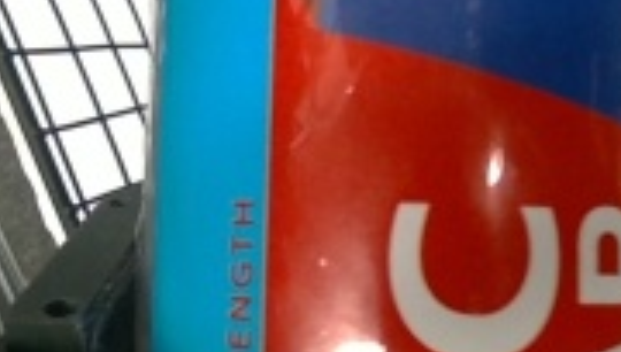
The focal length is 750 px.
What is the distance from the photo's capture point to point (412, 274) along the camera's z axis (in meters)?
0.056

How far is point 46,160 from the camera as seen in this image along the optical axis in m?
0.115

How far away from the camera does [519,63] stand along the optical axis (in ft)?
0.186

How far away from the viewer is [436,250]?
0.056 m

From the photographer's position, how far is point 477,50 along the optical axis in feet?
0.185

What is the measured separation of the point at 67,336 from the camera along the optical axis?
75 millimetres

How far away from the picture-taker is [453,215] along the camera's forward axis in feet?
0.184

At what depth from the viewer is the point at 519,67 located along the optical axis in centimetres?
5.7

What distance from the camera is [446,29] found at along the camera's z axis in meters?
0.057
